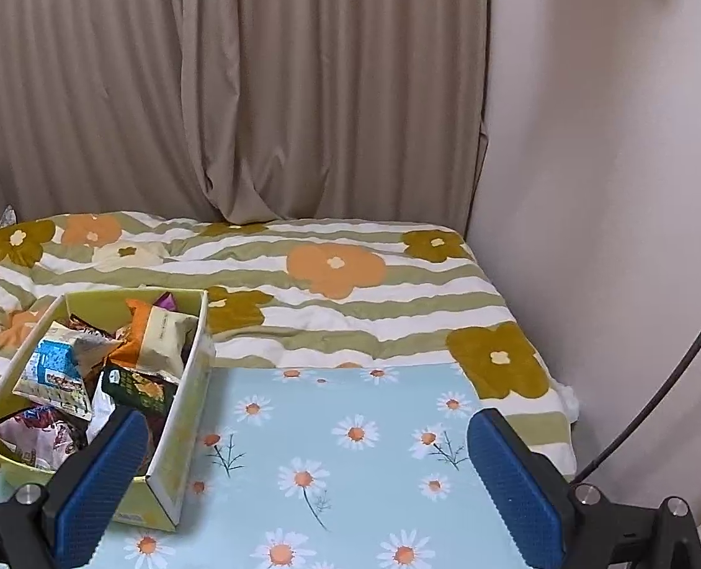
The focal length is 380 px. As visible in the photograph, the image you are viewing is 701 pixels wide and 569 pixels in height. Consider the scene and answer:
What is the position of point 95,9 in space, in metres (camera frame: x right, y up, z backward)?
(-0.794, 0.941, -0.797)

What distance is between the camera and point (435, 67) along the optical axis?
43.70 inches

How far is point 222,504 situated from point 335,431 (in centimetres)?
15.4

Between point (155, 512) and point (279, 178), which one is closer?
point (155, 512)

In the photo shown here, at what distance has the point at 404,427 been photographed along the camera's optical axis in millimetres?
429

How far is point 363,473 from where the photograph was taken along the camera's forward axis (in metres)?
0.37

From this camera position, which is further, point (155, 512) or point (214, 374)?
point (214, 374)

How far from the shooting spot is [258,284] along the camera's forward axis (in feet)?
3.03

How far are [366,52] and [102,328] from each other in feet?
3.75

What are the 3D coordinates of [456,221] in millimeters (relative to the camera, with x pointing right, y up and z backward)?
(408, 241, -1413)

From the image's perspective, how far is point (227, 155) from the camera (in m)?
1.11

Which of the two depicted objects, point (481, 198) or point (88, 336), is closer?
point (88, 336)

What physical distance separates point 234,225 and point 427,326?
719mm

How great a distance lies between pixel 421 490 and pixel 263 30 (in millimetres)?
1252

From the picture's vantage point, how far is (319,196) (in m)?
1.35

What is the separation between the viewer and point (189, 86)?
99.1cm

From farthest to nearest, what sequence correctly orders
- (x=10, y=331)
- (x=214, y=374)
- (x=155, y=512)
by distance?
1. (x=10, y=331)
2. (x=214, y=374)
3. (x=155, y=512)

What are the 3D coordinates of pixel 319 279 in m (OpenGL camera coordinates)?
(-0.078, 0.013, -0.956)

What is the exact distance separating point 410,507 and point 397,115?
119.7cm

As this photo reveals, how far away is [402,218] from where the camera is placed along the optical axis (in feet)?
4.71

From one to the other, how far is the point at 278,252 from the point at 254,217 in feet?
0.85

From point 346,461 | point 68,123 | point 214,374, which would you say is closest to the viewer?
point 346,461

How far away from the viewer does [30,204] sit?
103.0 cm
